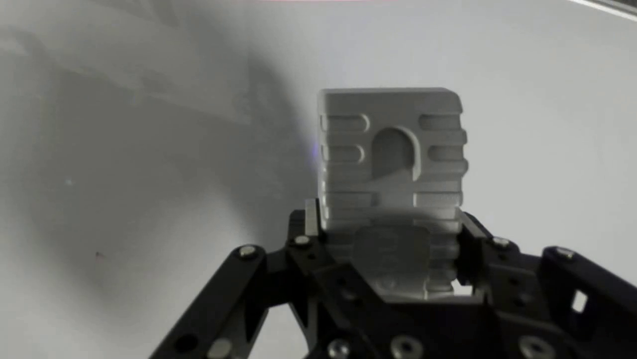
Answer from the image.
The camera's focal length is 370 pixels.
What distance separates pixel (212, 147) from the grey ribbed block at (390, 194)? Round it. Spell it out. Twenty-one centimetres
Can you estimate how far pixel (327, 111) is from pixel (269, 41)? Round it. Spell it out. Twenty-four centimetres
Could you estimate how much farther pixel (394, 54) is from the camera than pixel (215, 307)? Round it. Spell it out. Twenty-eight centimetres
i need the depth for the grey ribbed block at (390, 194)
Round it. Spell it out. Thirteen centimetres
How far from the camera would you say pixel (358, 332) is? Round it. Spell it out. Eight centimetres
